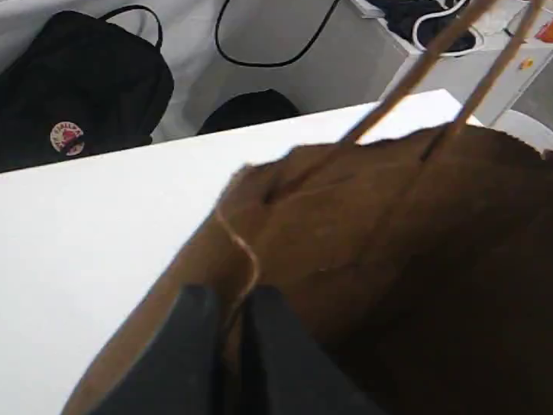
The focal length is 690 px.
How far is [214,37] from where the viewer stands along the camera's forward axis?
1.495 m

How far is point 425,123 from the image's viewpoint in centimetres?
74.3

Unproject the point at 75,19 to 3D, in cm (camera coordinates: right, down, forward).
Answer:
(-35.9, -33.5, 119.3)

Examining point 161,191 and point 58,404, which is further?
point 161,191

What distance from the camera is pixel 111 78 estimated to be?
122.3 cm

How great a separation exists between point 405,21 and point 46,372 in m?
0.995

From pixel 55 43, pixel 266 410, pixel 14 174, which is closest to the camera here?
pixel 266 410

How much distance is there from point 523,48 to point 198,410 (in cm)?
147.4

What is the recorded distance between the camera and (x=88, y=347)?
41.6 cm

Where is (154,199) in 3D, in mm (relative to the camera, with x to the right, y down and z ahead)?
(-93, -6, 520)

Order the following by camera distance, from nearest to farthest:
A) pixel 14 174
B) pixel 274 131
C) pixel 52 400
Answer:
pixel 52 400
pixel 14 174
pixel 274 131

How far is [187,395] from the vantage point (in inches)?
3.23

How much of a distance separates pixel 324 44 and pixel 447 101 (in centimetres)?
54.6

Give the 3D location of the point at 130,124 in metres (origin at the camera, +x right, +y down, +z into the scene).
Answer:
(-0.270, -0.154, 1.255)

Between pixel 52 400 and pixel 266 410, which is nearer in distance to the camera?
pixel 266 410

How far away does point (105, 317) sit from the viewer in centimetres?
43.5

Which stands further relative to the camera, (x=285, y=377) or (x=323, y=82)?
(x=323, y=82)

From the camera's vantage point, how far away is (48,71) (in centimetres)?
118.1

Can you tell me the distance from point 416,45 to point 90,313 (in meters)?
0.916

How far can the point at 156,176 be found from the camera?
53.7cm

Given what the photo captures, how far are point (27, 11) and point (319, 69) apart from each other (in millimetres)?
548

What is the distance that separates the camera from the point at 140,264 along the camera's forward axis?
47.4 cm

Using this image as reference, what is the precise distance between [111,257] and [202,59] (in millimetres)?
1123
